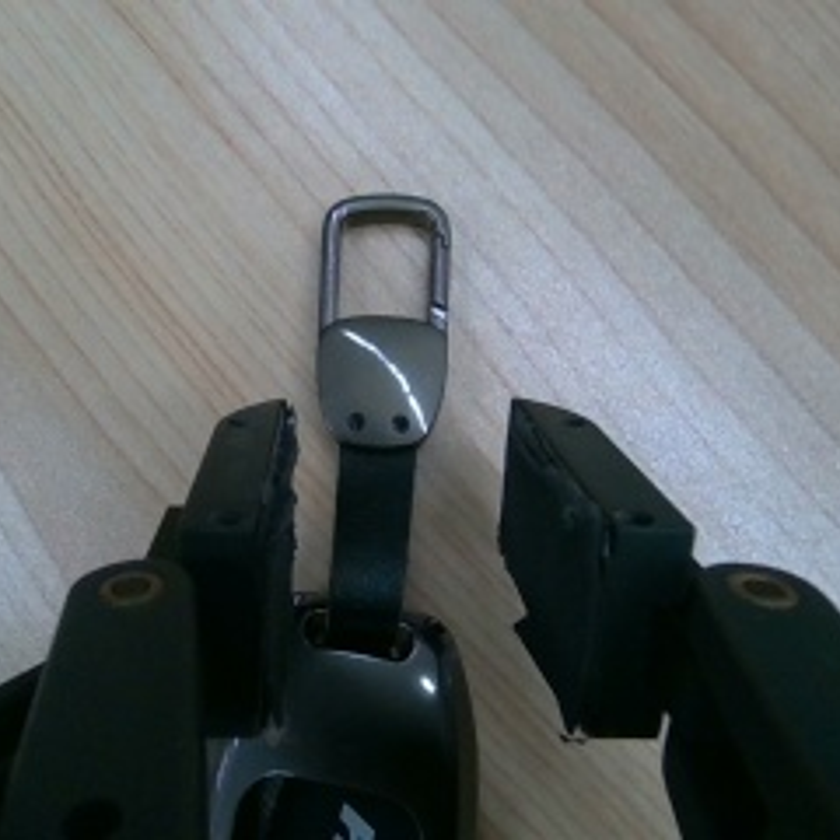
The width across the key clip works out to 21 millimeters.
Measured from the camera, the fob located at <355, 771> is 88 millimeters away.
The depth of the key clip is 119 millimeters.
